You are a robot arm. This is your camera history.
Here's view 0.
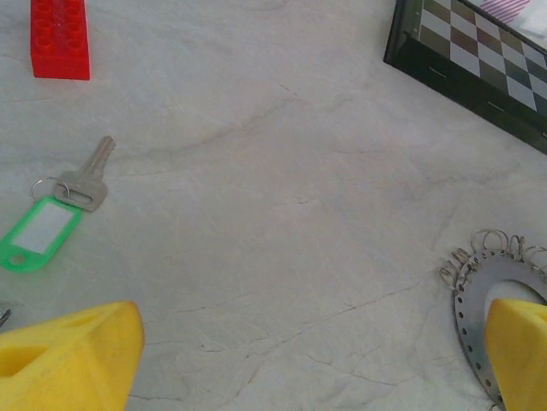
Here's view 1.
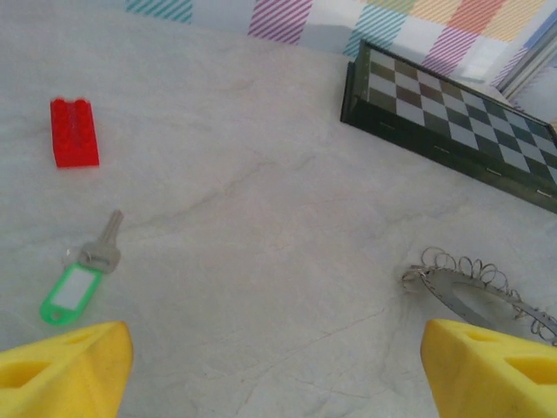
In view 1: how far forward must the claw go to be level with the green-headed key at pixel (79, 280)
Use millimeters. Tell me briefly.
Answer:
It's 114 mm.
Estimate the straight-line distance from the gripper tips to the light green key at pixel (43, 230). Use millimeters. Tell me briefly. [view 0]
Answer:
Roughly 171 mm.
